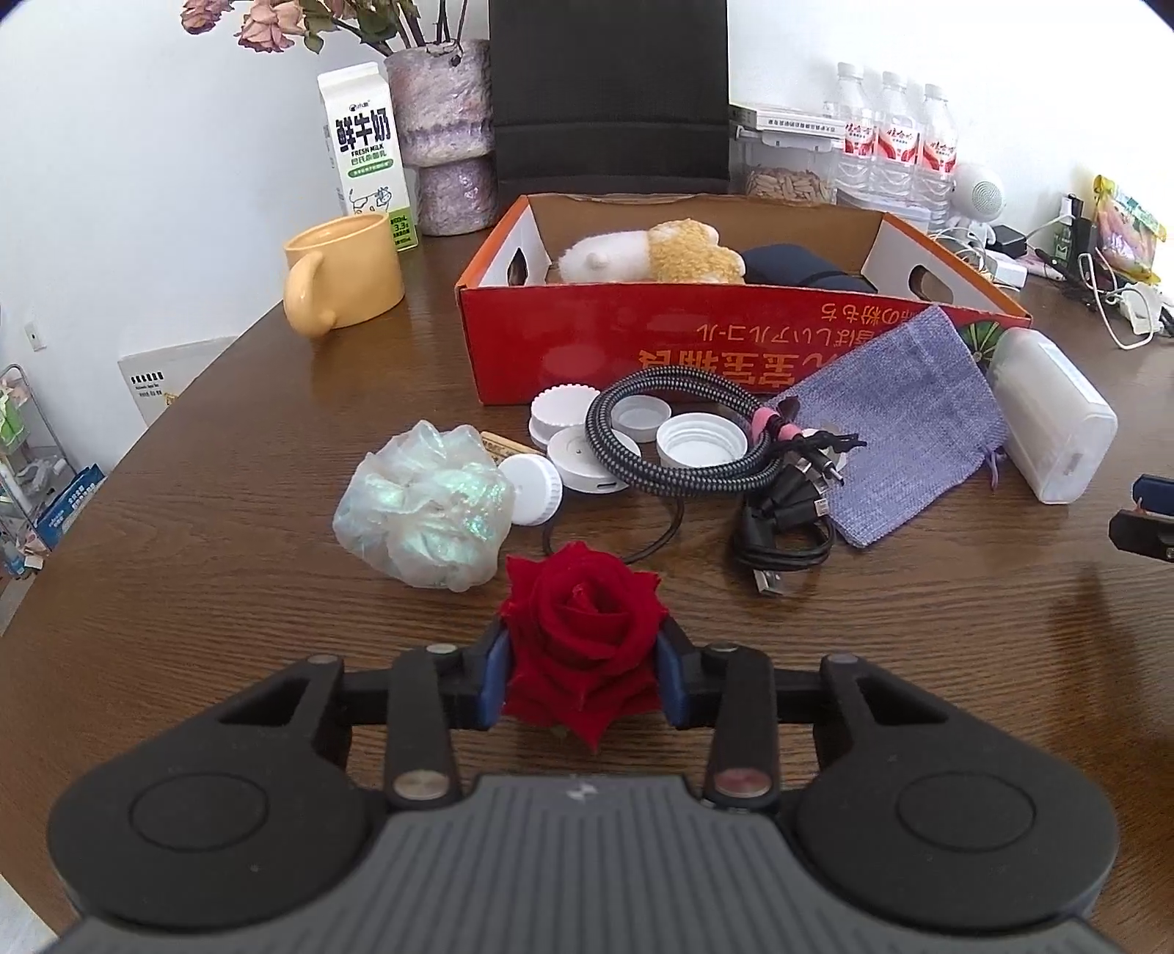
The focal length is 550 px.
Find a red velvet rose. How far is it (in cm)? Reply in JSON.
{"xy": [580, 617], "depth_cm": 12.8}
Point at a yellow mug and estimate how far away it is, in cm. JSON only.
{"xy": [344, 276], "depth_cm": 38.0}
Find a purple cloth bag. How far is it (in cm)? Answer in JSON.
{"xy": [915, 395], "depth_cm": 24.8}
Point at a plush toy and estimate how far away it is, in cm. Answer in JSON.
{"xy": [682, 249], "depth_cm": 33.9}
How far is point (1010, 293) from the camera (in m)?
0.457
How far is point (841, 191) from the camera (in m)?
0.519
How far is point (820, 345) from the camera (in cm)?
25.8
